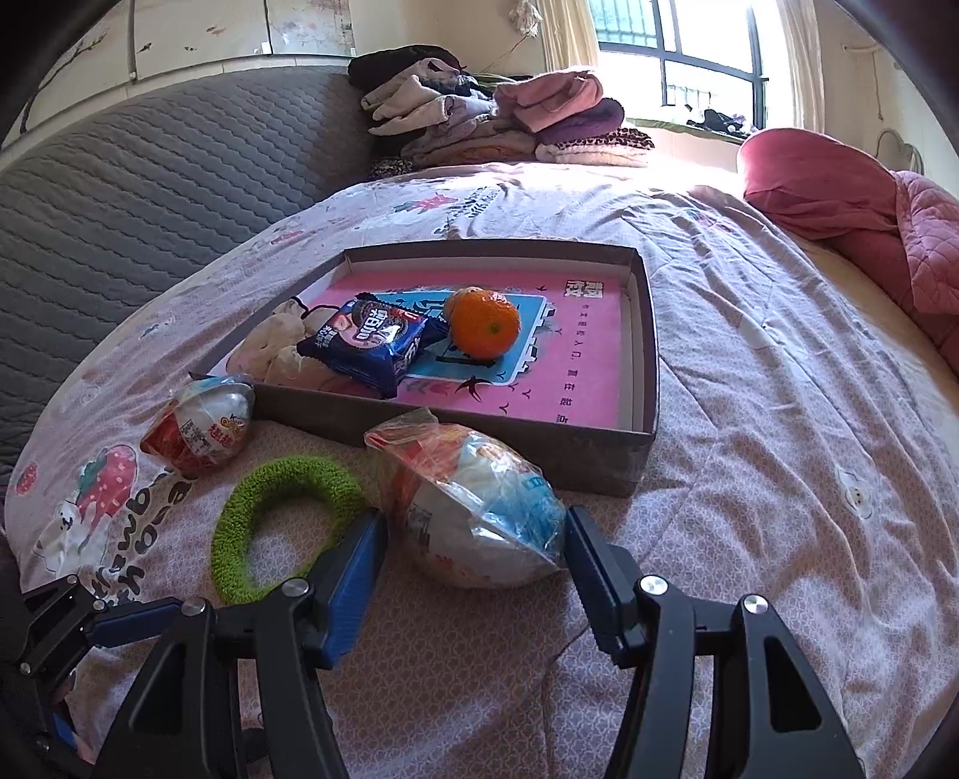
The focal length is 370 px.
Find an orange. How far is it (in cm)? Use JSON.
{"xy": [484, 320], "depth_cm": 20.2}
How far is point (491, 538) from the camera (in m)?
0.097
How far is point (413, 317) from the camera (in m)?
0.215
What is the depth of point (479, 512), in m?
0.099
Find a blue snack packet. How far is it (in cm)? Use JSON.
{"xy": [371, 342], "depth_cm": 19.0}
